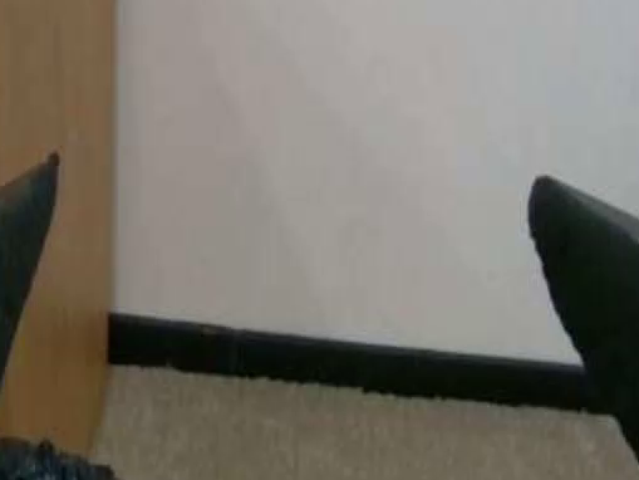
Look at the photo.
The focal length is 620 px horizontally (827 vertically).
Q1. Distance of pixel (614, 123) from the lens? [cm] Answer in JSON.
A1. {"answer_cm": 70.5}

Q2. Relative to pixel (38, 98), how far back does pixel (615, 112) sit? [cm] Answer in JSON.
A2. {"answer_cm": 32.8}

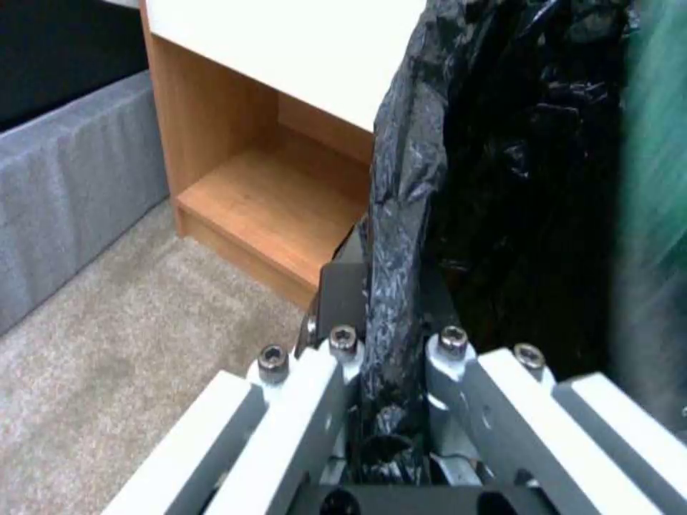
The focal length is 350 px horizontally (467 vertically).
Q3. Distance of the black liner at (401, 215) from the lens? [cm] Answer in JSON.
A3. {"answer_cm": 10.0}

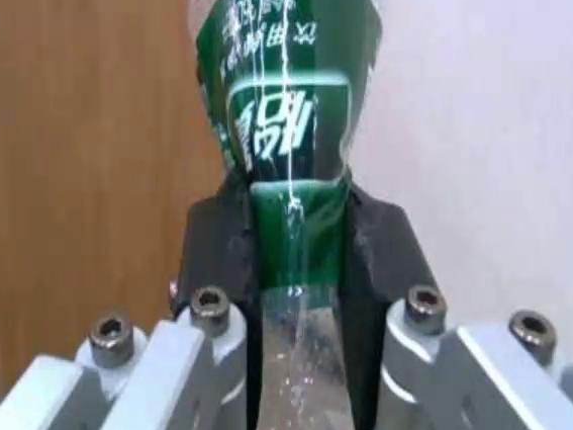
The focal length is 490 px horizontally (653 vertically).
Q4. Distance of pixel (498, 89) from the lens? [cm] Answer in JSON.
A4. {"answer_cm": 45.0}

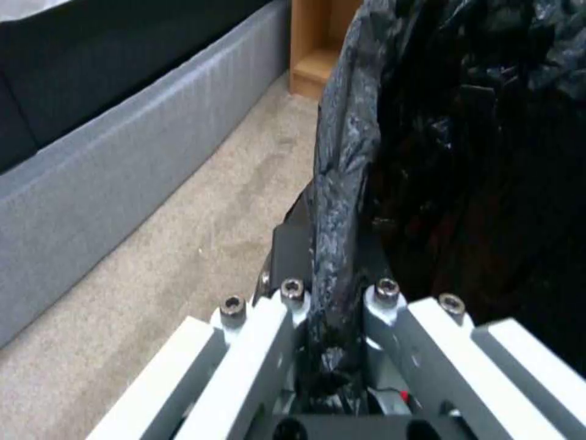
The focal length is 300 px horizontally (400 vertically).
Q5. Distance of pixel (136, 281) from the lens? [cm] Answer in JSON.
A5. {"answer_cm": 55.2}

